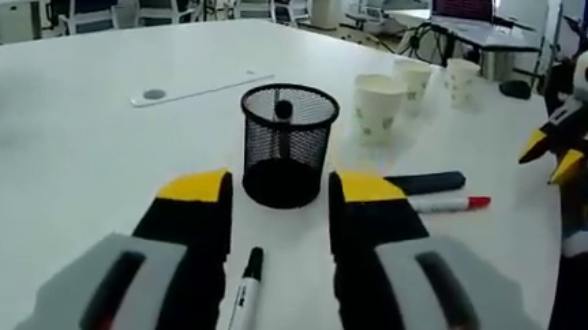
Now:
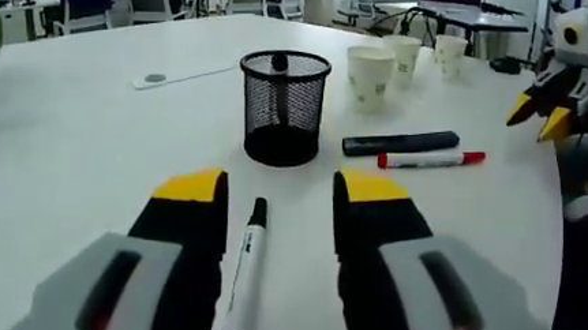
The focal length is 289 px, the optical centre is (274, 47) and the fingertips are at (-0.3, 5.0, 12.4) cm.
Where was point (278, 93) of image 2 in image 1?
[281, 140]
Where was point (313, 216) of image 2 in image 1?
[308, 263]
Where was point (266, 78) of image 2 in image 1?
[268, 125]
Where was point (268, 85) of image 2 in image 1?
[269, 131]
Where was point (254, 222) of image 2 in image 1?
[248, 275]
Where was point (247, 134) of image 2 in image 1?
[246, 169]
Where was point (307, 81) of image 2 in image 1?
[312, 129]
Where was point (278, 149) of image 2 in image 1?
[278, 188]
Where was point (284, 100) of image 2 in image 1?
[286, 147]
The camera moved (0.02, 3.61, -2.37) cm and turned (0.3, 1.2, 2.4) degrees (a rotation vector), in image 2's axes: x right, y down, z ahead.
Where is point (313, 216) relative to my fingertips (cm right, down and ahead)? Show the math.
In image 1: (308, 263)
Lens distortion: too large to triangulate
Depth ≈ 20.5 cm
Right of the camera ≈ 3.1 cm
Down from the camera ≈ 13.7 cm
From the fingertips = (right, down, depth) − fingertips = (3.1, 13.7, 20.5) − (-0.3, 5.0, 12.4) = (3.4, 8.7, 8.1) cm
Would closing now pinch that exact spot? no
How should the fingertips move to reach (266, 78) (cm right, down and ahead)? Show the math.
In image 1: (268, 125)
Lens distortion: small
Corrected for the turn = (268, 125) rotated by (-0.3, -1.2, -2.4) degrees = (265, 127)
Disparity in y = 127 − 78 = 49 px
Pixels from centre = 127 − 47 = 80 px
Depth = (focal length × move down − pixels from centre × move ahead) / disparity = (289 × 3.61 − 80 × (-2.37)) / 49 = (1043.29 − (-189.6)) / 49 = 1232.89 / 49 = 25.2 cm
Right of the camera = (x − centre x) × depth / focal length = (266 − 274) × 25.2 / 289 = -0.7 cm
Down from the camera = (y − centre y) × depth / focal length = (78 − 47) × 25.2 / 289 = 2.7 cm
From the fingertips = (right, down, depth) − fingertips = (-0.7, 2.7, 25.2) − (-0.3, 5.0, 12.4) = (-0.4, -2.3, 12.8) cm
Would closing now pinch that exact spot? no
